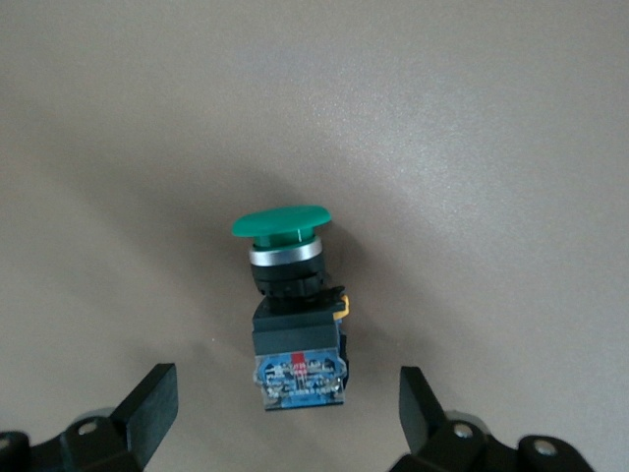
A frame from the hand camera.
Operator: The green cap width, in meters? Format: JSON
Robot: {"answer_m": 0.014}
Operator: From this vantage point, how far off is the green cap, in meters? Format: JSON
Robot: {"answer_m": 0.135}
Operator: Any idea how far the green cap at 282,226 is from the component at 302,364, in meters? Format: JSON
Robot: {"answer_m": 0.054}
